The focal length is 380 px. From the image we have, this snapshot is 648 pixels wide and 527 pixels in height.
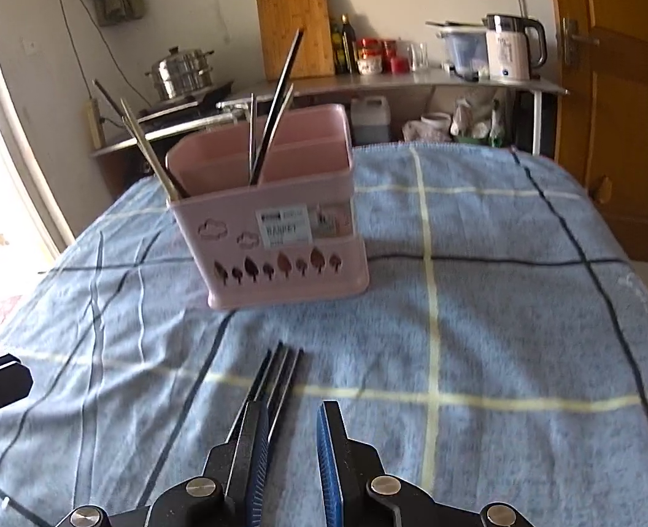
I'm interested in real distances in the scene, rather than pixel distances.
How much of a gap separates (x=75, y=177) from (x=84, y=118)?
0.901 ft

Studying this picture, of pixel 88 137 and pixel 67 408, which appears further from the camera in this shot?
pixel 88 137

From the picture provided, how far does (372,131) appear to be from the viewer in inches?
59.78

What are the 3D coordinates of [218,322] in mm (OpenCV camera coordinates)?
(-89, 49, 309)

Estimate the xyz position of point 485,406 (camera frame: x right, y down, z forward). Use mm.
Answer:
(103, 86, 209)

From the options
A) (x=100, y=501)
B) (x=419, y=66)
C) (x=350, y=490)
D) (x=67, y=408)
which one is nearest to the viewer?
(x=350, y=490)

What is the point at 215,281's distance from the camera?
32.1 cm

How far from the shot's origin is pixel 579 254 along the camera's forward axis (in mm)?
313

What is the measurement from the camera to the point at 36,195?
1.193 metres

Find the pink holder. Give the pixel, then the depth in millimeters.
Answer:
(276, 226), 287 millimeters

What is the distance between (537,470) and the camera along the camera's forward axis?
16.8 cm

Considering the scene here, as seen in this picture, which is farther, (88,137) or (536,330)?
(88,137)

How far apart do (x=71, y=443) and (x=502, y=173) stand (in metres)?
0.582

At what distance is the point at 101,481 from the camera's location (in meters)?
0.195

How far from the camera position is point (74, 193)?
4.328 feet

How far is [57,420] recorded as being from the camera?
24.1cm

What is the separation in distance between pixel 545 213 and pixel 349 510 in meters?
0.422

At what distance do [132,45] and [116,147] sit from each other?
659mm
